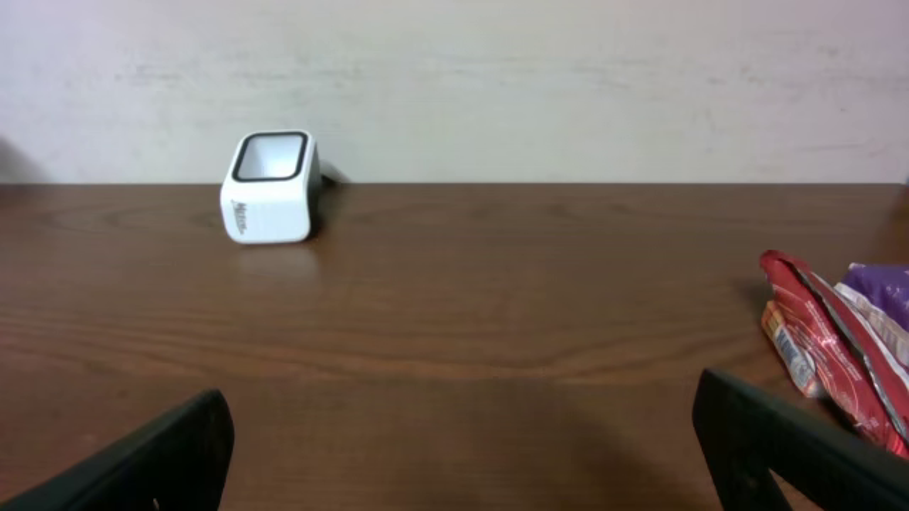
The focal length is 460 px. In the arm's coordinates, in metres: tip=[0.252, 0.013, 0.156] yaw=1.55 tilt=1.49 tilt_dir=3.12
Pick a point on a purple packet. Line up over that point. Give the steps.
Purple packet: at (878, 281)
Spot straight below the gripper: below the image
Offset right in the image: about 0.303 m
Offset up in the image: about 0.208 m
Image right, in the arm's axes = (cos(yaw), sin(yaw)) = (cos(1.55), sin(1.55)) = (0.021, 1.000)
Image up, in the arm's axes = (-sin(yaw), cos(yaw)) = (-1.000, 0.021)
Move = offset right * image right + offset up * image up = 0.303 * (0.021, 1.000) + 0.208 * (-1.000, 0.021) = (-0.202, 0.307) m
New position = tip + move = (0.252, 0.013) + (-0.202, 0.307) = (0.050, 0.320) m
Length of the move = sqrt((-0.202)^2 + 0.307^2) = 0.367 m
Already lined up (within 0.02 m)? 0.367 >= 0.02, so no
